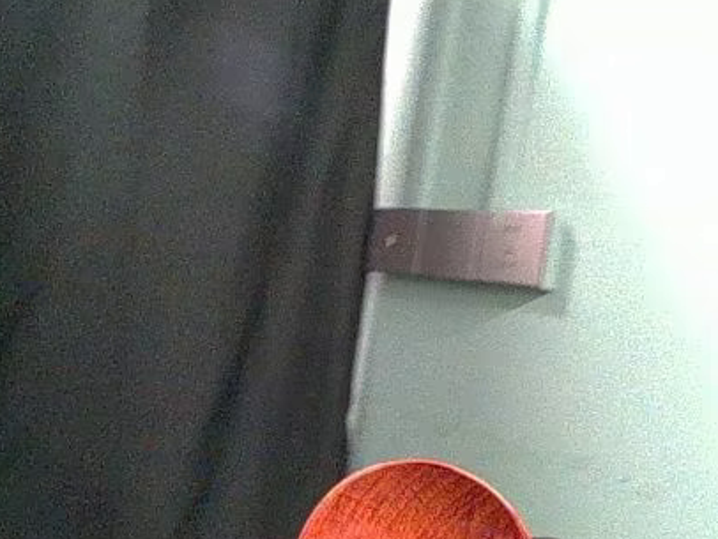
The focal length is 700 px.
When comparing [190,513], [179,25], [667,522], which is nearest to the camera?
[667,522]

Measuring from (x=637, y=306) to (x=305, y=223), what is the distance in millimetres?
428

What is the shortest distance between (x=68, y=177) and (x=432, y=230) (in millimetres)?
426

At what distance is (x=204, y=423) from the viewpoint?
2.916 ft

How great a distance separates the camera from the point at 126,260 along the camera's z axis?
0.817 m

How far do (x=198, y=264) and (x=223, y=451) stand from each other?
9.83 inches

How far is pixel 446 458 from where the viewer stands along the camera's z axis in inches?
34.04

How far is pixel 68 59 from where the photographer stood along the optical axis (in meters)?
0.750

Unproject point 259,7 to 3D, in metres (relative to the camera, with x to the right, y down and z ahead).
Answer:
(-0.124, -0.323, 0.880)

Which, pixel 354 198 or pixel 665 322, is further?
pixel 354 198

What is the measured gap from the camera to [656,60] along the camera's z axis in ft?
2.495

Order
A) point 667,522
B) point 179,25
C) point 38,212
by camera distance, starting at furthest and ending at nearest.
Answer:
point 179,25, point 38,212, point 667,522

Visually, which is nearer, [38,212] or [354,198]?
[38,212]

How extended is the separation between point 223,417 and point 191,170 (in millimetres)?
319

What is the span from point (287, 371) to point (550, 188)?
411mm

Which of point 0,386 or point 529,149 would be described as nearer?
point 0,386

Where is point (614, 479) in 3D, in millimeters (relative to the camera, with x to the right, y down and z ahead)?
(271, 224, 724)

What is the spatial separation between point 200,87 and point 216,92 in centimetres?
2.1

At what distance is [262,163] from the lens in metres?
0.896

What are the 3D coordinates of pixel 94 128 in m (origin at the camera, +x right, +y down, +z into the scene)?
(-0.292, -0.155, 0.777)

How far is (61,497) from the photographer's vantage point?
803mm

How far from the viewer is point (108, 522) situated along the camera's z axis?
0.836 meters

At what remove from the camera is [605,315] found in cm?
75.6
